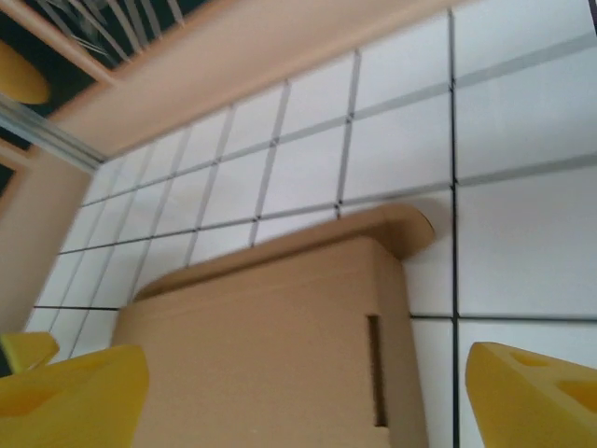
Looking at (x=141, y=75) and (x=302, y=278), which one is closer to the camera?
(x=302, y=278)

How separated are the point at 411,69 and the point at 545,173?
0.17 m

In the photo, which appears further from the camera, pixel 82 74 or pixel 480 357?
pixel 82 74

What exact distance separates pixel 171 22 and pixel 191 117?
15.4 centimetres

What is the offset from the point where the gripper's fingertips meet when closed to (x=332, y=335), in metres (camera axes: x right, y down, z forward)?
(0.019, 0.031, 0.130)

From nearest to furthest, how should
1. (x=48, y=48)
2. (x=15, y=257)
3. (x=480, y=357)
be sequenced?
(x=480, y=357) < (x=48, y=48) < (x=15, y=257)

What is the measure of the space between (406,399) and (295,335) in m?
0.07

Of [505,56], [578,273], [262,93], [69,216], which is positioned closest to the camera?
[578,273]

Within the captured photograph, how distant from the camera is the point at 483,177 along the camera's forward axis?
0.26 metres

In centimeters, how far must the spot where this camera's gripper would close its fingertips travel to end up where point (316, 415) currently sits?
13.3

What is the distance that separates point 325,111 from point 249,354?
0.27 metres

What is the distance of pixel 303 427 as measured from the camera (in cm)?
20.7

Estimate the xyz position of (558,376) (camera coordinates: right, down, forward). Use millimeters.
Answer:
(50, 29, 71)

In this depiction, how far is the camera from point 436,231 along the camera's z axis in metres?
0.27

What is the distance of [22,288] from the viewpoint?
0.68 metres

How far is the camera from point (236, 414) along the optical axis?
0.24 metres

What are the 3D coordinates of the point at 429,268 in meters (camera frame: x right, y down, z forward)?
(0.093, 0.028, 0.259)

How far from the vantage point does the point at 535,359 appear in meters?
0.08

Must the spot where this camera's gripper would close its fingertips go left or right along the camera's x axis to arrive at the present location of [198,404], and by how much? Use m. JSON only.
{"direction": "left", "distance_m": 0.073}

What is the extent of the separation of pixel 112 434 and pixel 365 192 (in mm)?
274

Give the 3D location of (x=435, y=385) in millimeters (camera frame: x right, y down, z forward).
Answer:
(84, 97, 225)

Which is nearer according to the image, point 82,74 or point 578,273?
point 578,273

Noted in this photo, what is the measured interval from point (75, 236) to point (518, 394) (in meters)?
0.76

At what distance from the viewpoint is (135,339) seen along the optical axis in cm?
33.9

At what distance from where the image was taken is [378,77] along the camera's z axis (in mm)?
376

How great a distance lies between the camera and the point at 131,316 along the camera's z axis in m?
0.36

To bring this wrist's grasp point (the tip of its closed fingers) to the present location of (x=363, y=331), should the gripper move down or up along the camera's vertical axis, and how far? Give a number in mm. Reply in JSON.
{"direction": "down", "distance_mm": 25}
